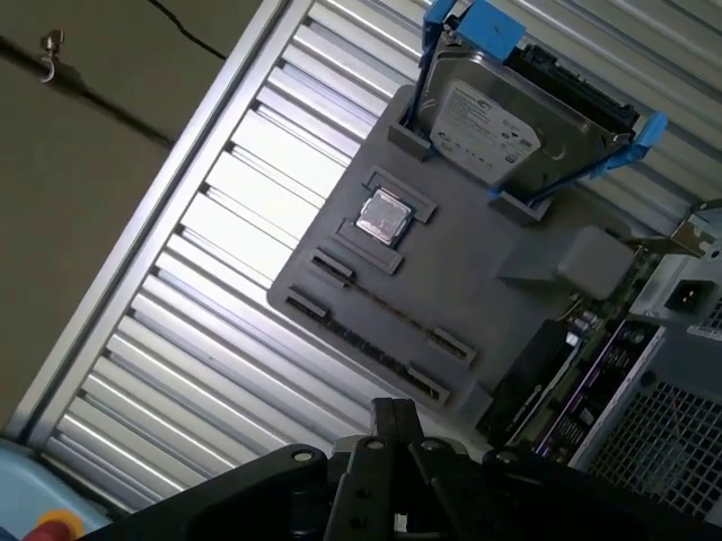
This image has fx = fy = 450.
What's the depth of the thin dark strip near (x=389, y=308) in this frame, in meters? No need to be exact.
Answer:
0.35 m
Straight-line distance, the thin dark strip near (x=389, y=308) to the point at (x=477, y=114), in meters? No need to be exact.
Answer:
0.16 m
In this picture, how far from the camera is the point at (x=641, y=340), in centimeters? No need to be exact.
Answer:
31 cm
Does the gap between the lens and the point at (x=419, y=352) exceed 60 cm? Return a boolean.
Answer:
false
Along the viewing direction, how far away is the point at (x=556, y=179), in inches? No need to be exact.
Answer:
10 in
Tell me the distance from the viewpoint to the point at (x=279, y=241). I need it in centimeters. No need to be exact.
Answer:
36 cm
